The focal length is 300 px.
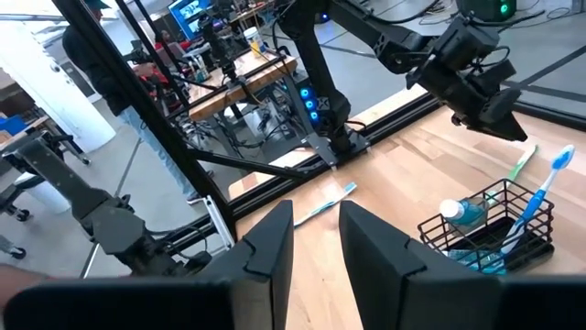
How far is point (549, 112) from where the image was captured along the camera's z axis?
0.61 meters

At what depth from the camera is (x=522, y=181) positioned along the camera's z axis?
0.53 meters

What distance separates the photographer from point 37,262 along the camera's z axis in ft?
10.00

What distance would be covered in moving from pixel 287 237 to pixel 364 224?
0.89 inches

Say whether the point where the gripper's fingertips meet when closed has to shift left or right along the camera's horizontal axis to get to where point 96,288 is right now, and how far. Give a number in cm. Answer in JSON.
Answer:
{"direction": "left", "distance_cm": 3.3}

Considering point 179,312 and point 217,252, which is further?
point 217,252

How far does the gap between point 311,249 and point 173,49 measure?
2710mm

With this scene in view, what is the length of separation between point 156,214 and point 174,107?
1.25 m

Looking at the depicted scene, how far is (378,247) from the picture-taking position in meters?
0.07

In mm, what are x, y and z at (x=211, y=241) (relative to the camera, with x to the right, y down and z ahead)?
(-206, 204, 764)

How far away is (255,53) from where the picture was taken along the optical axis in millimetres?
2461

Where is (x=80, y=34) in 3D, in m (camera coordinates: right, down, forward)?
(-0.381, -0.230, 0.529)

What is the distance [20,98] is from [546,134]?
6628mm

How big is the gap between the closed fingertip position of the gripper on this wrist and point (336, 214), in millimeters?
565

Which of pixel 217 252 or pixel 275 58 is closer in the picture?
pixel 217 252

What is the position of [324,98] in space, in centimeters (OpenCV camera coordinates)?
(7.9, -15.4, 71.9)

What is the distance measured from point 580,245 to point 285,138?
93.10 inches

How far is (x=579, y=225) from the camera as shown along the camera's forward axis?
0.43 m

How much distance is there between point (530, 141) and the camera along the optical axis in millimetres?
590

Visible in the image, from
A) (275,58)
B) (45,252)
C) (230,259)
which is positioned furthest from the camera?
(45,252)

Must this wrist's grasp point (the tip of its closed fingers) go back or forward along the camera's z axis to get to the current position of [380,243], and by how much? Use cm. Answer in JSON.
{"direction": "back", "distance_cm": 3.6}

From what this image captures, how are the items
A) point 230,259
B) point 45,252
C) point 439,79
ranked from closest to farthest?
point 230,259 → point 439,79 → point 45,252

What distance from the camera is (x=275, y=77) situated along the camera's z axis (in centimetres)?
199.3

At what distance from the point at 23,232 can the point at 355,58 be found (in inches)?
199.56

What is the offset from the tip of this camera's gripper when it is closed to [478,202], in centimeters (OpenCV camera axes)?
(25.1, 3.7, 30.3)

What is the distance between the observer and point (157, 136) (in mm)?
641

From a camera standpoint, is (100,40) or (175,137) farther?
(175,137)
